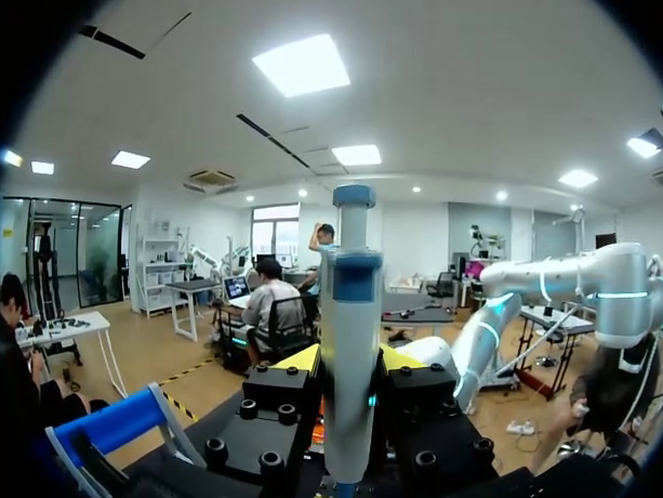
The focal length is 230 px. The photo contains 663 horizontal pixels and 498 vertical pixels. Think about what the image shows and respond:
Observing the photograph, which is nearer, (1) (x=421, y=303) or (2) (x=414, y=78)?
(2) (x=414, y=78)

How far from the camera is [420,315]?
1.781 m

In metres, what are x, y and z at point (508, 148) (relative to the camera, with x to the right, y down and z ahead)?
(2.177, -1.305, 2.033)

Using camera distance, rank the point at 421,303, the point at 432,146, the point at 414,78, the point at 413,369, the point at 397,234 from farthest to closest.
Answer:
the point at 397,234
the point at 432,146
the point at 421,303
the point at 414,78
the point at 413,369

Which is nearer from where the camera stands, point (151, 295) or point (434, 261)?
point (151, 295)

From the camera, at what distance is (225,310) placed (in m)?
1.874

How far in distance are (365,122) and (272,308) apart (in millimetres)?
2024

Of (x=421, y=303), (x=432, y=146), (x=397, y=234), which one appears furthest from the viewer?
(x=397, y=234)

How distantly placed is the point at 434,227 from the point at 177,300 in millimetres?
6040

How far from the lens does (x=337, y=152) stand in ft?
9.429

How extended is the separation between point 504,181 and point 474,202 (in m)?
1.639

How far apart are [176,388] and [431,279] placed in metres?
4.855

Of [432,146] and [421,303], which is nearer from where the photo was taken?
[421,303]

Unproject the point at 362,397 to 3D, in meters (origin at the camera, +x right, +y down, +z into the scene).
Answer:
(0.011, 0.056, 0.073)

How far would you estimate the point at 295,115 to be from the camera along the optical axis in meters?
2.052

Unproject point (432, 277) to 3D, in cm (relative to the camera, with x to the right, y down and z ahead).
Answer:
(229.8, 64.5, 488.1)

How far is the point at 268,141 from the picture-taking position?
8.466ft

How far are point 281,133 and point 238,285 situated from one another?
1764 mm

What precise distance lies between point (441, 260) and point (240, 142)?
4.649m

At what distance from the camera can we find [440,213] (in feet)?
16.093

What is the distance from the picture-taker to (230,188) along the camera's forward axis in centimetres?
444.7

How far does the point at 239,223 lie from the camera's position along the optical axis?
6.089 metres

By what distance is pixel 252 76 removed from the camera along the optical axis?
4.523ft
